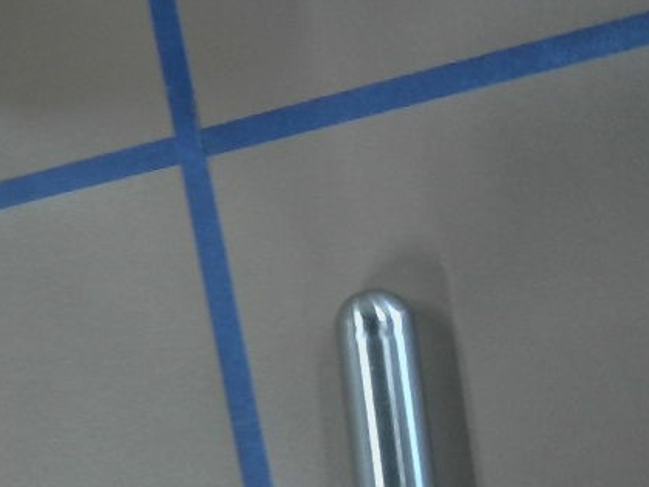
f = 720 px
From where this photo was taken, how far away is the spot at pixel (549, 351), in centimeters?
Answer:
21.3 cm.
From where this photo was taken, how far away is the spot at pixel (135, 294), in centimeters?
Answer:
24.5 cm.
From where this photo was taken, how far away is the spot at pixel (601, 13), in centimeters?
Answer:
21.1 cm.
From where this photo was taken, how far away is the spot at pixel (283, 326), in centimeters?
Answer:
23.3 cm.
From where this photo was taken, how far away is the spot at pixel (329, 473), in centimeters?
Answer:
22.8 cm.
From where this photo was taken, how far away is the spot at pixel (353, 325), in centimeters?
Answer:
21.7 cm.
